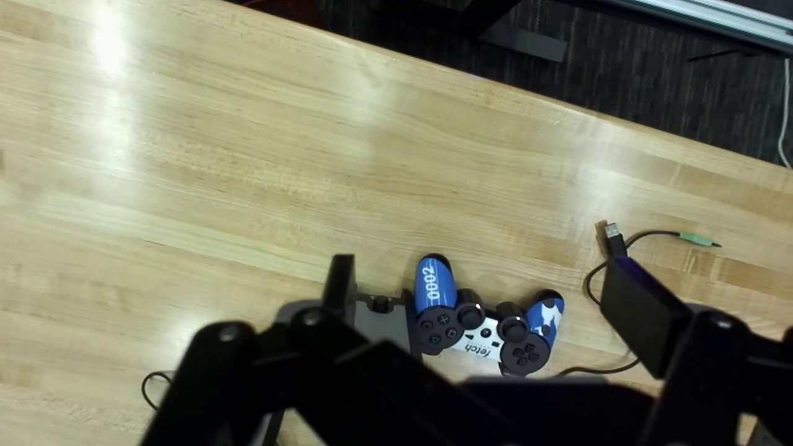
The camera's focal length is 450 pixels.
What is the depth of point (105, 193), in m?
0.44
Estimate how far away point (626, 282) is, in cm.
14.4
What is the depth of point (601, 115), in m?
0.45
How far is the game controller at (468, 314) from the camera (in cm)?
44.1
